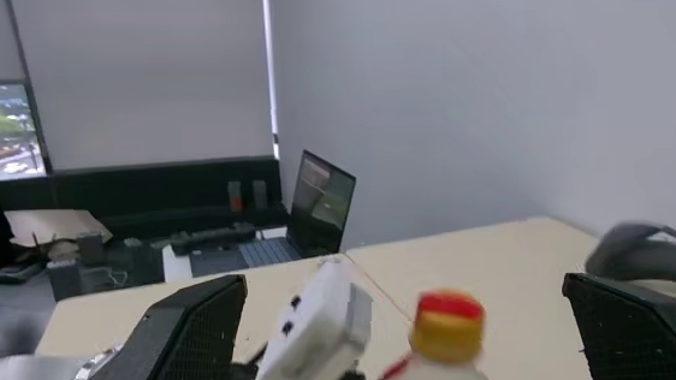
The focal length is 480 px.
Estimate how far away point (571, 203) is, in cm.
79.5
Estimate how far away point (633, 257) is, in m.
0.576
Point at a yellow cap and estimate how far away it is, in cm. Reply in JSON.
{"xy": [449, 327], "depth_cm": 19.8}
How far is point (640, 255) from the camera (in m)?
0.572
